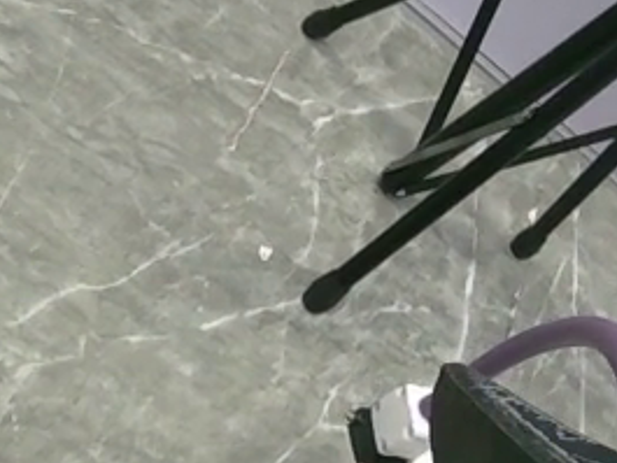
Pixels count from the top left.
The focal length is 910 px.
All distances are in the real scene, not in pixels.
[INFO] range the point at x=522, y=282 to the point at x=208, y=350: 26.9 cm
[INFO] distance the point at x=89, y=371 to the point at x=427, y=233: 26.9 cm
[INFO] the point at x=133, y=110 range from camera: 51.3 cm
